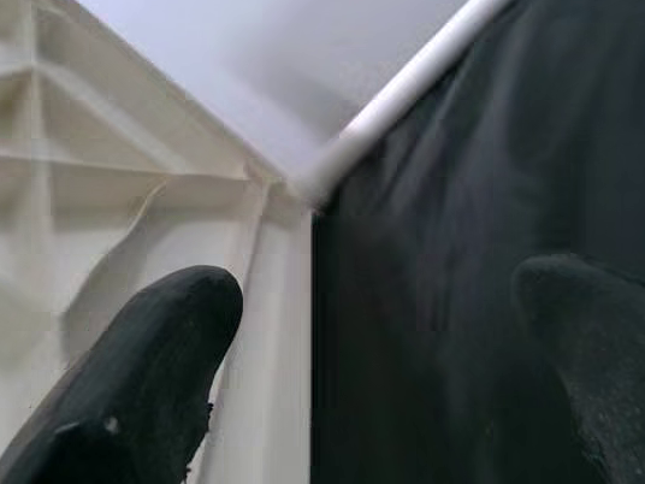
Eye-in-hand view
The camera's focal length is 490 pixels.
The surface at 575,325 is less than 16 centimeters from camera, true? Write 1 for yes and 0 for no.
1
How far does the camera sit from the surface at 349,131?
52.0 centimeters.
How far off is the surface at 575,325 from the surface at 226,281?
6.3 centimeters.
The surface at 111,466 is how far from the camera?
6.0 centimeters.
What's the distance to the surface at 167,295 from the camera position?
8.0 centimeters.
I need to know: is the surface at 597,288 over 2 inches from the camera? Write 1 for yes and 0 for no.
1
